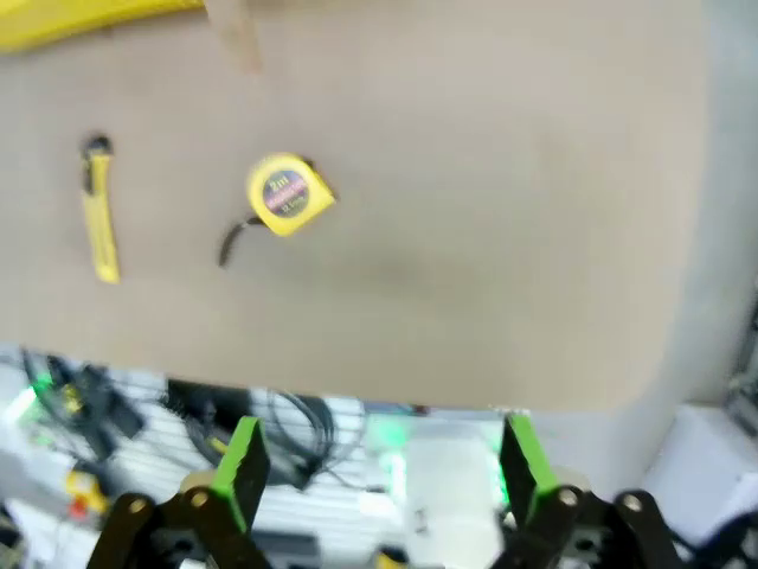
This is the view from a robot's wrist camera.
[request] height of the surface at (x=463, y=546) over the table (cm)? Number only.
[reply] 6.1
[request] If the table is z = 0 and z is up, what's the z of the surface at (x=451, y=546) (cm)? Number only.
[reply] 6.0
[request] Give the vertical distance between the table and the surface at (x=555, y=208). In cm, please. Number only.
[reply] 0.0
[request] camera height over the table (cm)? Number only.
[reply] 36.1
